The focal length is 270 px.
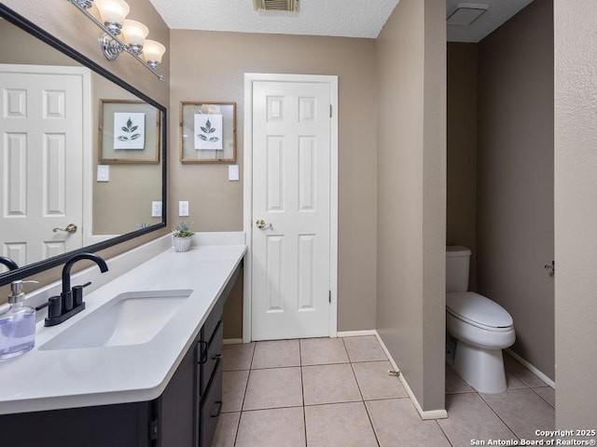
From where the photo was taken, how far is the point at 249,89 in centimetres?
216

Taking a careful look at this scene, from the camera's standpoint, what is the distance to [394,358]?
6.29 feet

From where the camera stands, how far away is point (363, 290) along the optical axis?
230 centimetres

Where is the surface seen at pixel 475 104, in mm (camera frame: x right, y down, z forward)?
(1530, -1029, 2338)

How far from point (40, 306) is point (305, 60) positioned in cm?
226

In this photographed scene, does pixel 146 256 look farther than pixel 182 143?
No

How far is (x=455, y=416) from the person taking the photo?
1496 mm

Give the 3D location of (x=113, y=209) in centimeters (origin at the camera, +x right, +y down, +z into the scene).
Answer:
(-96, -8, 141)

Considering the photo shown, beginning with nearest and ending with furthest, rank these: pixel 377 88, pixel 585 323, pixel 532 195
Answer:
pixel 585 323 → pixel 532 195 → pixel 377 88

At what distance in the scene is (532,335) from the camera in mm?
1876

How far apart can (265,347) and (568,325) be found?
1914mm

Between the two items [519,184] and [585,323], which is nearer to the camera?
[585,323]

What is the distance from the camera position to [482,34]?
7.27 feet

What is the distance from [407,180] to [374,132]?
76 cm

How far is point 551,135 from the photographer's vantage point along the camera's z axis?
1.71 metres

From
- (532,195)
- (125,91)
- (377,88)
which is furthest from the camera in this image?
(377,88)

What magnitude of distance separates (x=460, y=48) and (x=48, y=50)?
2.80 meters

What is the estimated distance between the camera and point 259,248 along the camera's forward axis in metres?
2.23

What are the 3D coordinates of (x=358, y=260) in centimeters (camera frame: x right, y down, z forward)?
(51, 31, 229)

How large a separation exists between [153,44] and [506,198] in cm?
268

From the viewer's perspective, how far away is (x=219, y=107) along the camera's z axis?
2146 millimetres

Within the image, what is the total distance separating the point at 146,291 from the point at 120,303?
107mm
